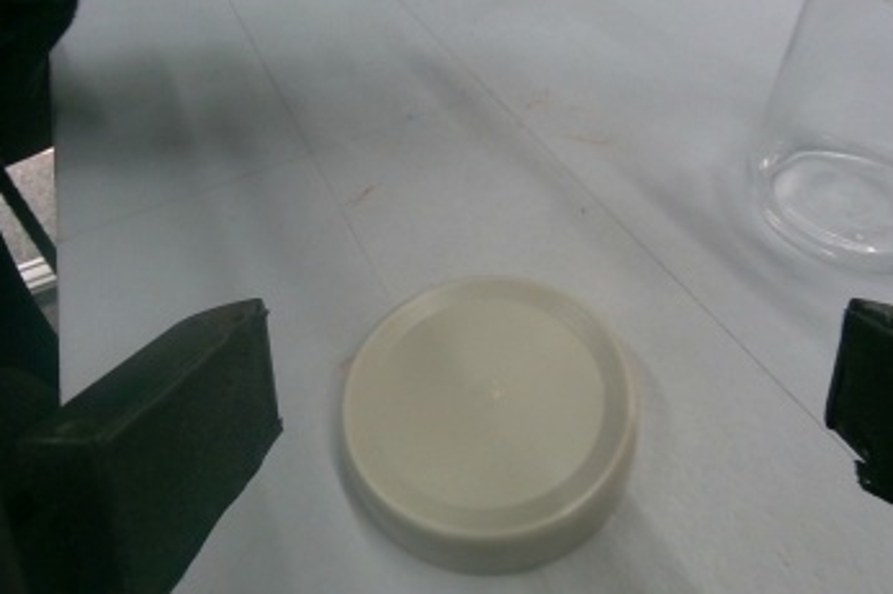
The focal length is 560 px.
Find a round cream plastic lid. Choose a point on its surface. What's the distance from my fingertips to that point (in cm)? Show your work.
Where the fingertips would meet: at (542, 317), depth ≈ 11.2 cm
Round cream plastic lid: at (490, 423), depth ≈ 15.0 cm
Ahead = object depth - fingertip depth = 15.0 - 11.2 = 3.8 cm
Right of the fingertips ≈ -1.1 cm
Down from the fingertips ≈ 3.1 cm
Straight-line distance = sqrt(ahead^2 + right^2 + down^2) = sqrt(3.8^2 + (-1.1)^2 + 3.1^2) = 5.0 cm
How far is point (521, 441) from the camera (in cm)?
14.7
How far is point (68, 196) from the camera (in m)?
0.241
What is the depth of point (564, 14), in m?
0.330
